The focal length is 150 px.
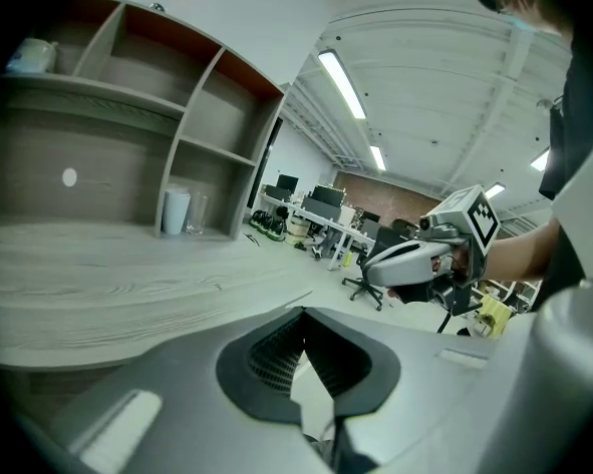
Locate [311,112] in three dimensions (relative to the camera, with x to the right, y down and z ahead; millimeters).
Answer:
(299, -2655, 2672)

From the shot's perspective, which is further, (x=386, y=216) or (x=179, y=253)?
(x=386, y=216)

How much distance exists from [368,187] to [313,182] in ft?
6.39

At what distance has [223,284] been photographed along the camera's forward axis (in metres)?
0.30

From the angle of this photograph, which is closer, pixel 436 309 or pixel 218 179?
pixel 218 179

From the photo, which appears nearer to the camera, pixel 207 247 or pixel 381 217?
pixel 207 247

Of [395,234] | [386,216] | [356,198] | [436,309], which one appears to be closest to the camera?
[395,234]

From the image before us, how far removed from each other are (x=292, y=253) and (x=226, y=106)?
2427 millimetres

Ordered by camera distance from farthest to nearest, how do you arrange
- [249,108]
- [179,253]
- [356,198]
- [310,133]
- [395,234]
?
1. [356,198]
2. [310,133]
3. [395,234]
4. [249,108]
5. [179,253]

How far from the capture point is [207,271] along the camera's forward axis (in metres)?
0.32

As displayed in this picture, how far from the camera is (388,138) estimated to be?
2659 mm

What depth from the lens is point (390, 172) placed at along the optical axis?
4.24 meters

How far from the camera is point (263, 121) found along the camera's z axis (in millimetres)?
466

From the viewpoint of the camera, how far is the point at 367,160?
4106 millimetres

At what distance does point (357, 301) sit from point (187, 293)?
197.8 centimetres

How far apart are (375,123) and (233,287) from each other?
11.785 feet

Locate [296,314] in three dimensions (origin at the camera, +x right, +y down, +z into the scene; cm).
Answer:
(0.0, 5.4, 9.9)

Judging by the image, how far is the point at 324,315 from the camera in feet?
0.31

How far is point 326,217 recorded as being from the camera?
256.0cm

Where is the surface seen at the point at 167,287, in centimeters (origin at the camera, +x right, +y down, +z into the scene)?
(-23.5, 9.2, 22.3)

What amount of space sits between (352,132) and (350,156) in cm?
118.3

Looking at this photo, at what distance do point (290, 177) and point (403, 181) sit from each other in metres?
3.78

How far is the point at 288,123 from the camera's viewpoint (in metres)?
3.40
